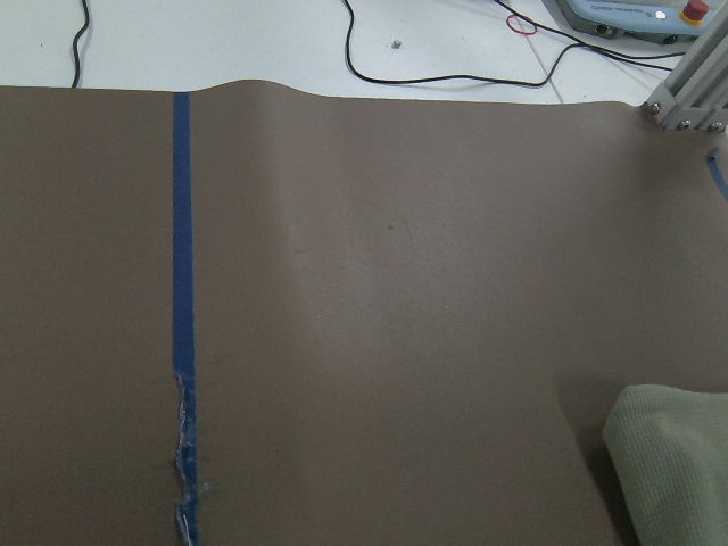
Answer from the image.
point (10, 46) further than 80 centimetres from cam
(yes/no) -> no
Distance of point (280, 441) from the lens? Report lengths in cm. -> approximately 24.2 centimetres
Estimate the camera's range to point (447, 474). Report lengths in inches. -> approximately 9.8 inches
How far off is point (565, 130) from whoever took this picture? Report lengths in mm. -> approximately 407 millimetres
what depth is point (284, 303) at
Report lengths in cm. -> approximately 28.1 centimetres
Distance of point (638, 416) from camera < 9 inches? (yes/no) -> no
